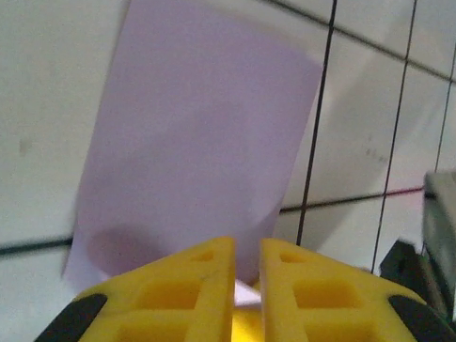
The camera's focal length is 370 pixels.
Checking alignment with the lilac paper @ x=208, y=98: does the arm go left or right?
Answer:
left
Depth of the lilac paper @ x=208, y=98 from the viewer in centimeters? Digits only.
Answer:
15.1
